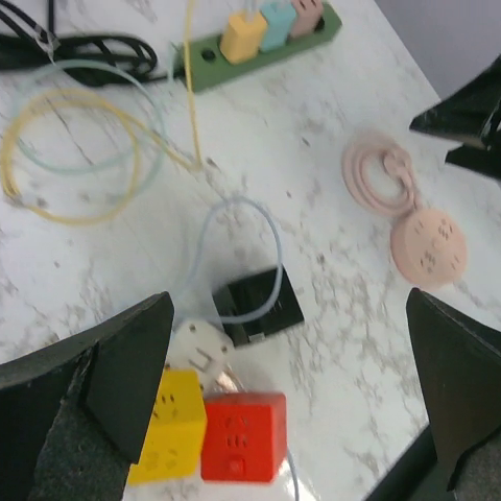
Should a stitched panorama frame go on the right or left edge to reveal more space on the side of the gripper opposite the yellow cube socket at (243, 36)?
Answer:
Right
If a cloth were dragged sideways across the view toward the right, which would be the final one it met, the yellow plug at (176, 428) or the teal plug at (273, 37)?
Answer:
The teal plug
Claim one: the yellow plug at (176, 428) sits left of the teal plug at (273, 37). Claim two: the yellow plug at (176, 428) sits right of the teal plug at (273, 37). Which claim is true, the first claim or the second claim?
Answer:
The first claim
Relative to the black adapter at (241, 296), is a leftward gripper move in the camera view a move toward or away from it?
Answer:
Toward
